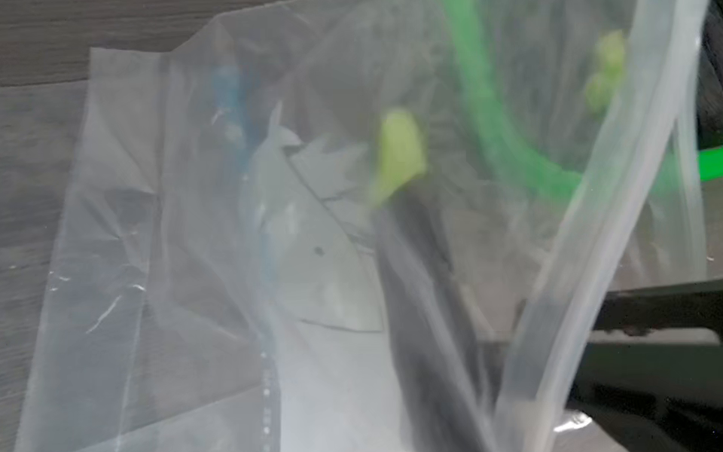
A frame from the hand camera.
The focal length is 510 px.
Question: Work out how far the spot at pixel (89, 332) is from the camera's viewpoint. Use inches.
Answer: Close to 11.8 inches.

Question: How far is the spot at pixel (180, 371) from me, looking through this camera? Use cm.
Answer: 29.6 centimeters from the camera.

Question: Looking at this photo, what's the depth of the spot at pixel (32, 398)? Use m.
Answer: That's 0.292 meters.

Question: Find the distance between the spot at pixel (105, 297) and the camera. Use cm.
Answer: Approximately 30.4 centimeters.

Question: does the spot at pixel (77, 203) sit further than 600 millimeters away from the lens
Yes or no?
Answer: No.

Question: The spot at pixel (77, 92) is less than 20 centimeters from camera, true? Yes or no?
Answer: No.

